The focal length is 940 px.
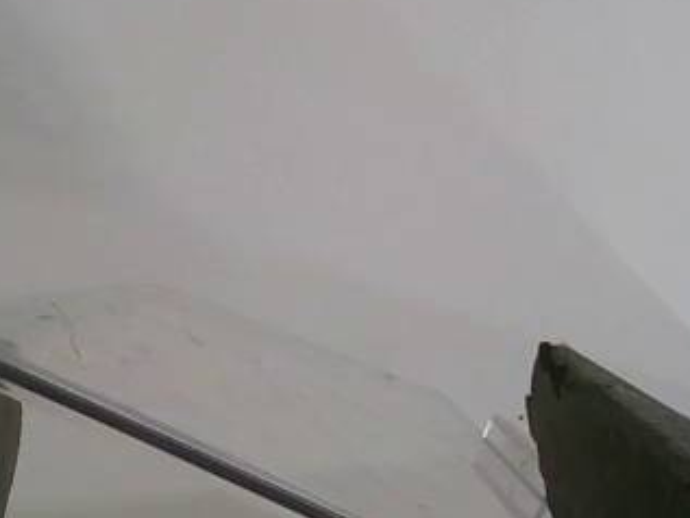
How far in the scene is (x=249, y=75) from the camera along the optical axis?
43.0cm

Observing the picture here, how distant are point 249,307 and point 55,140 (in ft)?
0.618

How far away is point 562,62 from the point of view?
1.699 feet

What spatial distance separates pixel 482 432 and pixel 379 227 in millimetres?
341

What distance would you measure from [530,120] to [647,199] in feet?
0.539

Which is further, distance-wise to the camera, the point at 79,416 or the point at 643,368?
the point at 643,368

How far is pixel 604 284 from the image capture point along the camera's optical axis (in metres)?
0.738

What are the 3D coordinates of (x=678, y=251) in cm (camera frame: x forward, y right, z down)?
(74.6, 25.8, -0.6)

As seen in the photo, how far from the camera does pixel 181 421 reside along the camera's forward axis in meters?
0.636

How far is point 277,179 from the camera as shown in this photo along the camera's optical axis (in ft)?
1.618

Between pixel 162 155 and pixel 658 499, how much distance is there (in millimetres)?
373

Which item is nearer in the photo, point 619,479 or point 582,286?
point 619,479

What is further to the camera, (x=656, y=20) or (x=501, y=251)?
(x=501, y=251)

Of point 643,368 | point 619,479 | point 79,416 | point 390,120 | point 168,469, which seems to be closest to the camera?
point 619,479

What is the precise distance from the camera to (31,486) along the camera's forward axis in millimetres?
640

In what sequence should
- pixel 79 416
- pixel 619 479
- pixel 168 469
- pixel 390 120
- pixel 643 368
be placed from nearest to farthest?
pixel 619 479
pixel 390 120
pixel 79 416
pixel 168 469
pixel 643 368

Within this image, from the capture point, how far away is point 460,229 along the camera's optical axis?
0.596 m

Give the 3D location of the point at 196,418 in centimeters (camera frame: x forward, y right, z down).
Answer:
(64.2, -10.3, 11.0)

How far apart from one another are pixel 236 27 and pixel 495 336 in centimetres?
39.1

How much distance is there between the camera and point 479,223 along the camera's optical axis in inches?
23.71

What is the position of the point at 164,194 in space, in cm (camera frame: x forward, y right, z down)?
(46.6, -9.1, -3.2)

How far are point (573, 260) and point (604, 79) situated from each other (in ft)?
0.588

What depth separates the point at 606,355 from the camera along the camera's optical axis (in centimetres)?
83.9
